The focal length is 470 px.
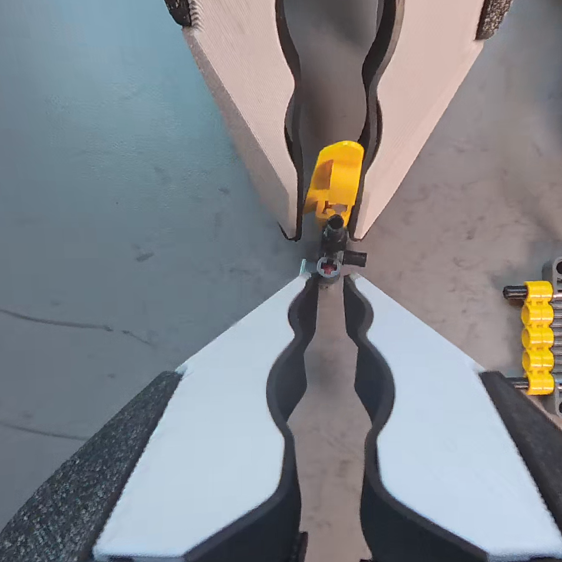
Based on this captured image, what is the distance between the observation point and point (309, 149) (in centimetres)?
17.2

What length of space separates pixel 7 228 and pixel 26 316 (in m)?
0.030

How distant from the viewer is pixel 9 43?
0.595 ft

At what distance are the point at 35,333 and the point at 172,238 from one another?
0.056 meters

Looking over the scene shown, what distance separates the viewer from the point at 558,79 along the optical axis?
16.9 centimetres

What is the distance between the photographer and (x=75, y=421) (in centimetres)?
16.6

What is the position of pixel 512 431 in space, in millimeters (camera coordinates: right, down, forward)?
(40, 26, 75)

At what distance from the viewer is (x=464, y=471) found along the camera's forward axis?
69 millimetres

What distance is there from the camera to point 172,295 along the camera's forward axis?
0.169 meters

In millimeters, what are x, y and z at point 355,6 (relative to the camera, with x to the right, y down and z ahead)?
(28, -95, 176)

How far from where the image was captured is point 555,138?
0.166 metres

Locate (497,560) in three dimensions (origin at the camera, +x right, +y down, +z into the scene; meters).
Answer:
(0.029, 0.037, 0.056)

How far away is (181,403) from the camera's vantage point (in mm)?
88

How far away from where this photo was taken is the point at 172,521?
2.60 inches
